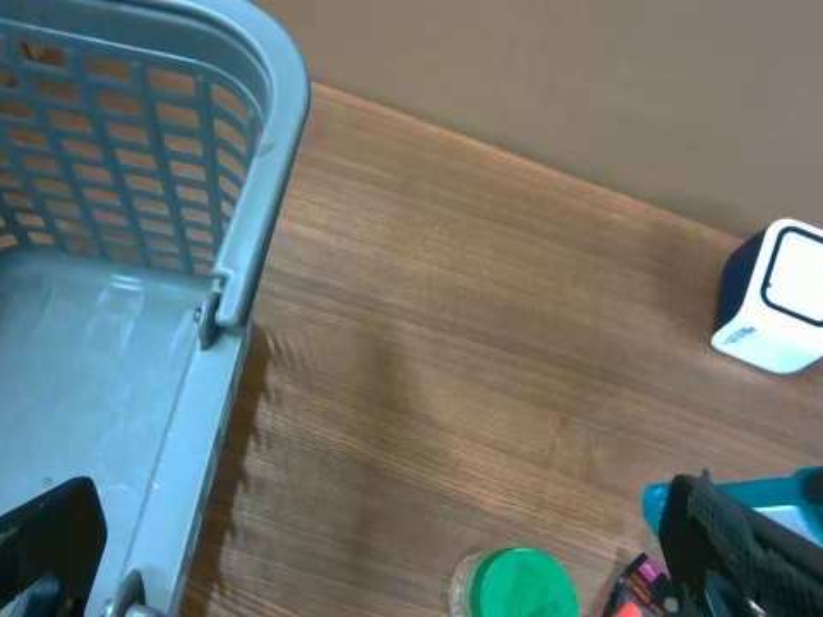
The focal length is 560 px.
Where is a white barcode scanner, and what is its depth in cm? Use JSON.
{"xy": [789, 271], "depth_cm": 51.0}
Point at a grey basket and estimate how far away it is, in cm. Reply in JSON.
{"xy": [69, 129], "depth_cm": 33.5}
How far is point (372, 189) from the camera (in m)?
0.58
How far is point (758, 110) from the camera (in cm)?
50.1
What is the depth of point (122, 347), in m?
0.46
